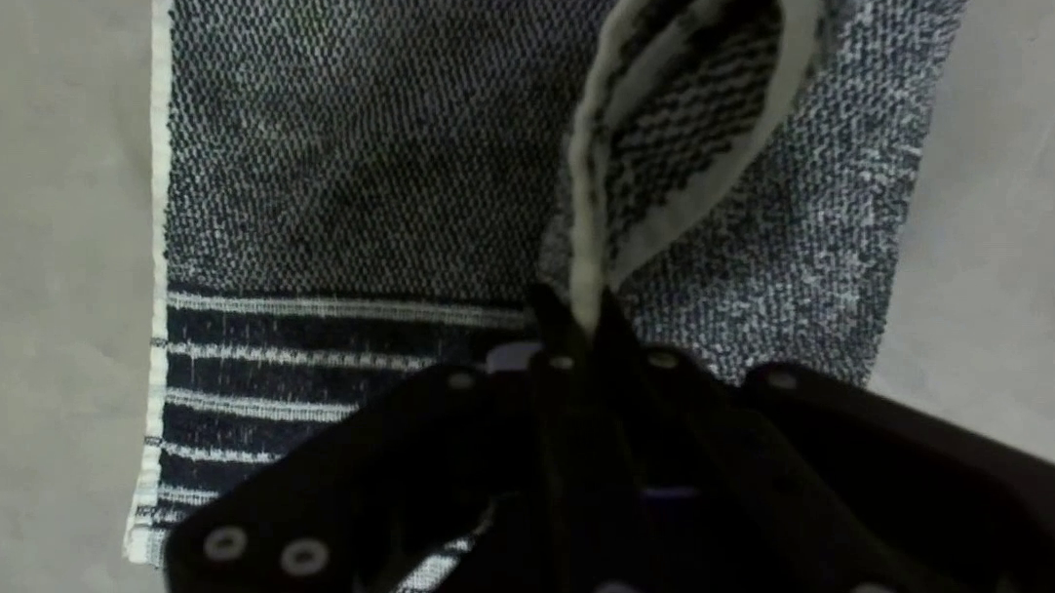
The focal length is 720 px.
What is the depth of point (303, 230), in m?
0.256
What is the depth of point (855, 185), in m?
0.227
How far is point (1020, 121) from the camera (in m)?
0.239
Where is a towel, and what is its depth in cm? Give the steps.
Pixel: (447, 138)
Edges: (155, 264), (911, 188)
Size in the image = √((911 − 155)² + (264 − 188)²) = 760 px
Physical size ≈ 26.4 cm
Depth = focal length × physical size / size in the image = 720 × 26.4 / 760 = 25.0 cm
